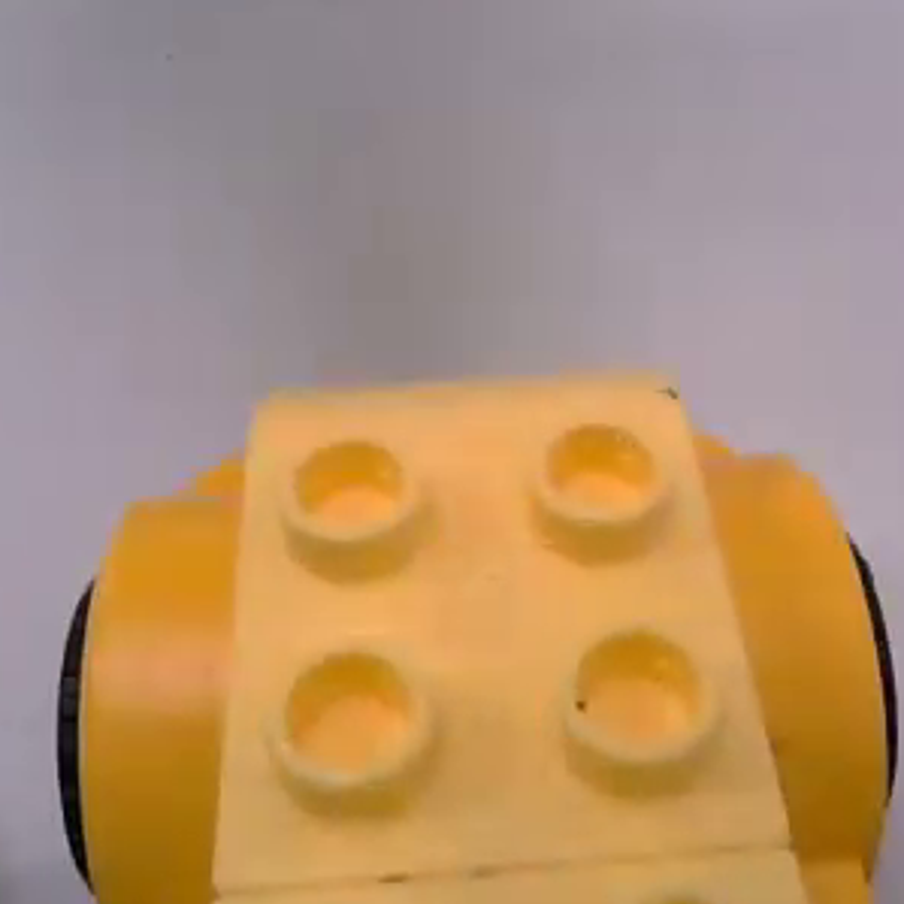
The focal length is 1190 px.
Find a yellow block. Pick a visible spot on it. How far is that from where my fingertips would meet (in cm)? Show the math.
Where the fingertips would meet: pixel (523, 848), depth ≈ 9.5 cm
Yellow block: pixel (494, 672), depth ≈ 7.1 cm
Ahead = object depth - fingertip depth = 7.1 - 9.5 = -2.4 cm
Right of the fingertips ≈ -0.2 cm
Down from the fingertips ≈ -1.9 cm
Distance = sqrt(ahead^2 + right^2 + down^2) = sqrt((-2.4)^2 + (-0.2)^2 + (-1.9)^2) = 3.1 cm
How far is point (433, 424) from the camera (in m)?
0.084
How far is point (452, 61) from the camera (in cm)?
18.8
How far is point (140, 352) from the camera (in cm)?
14.4
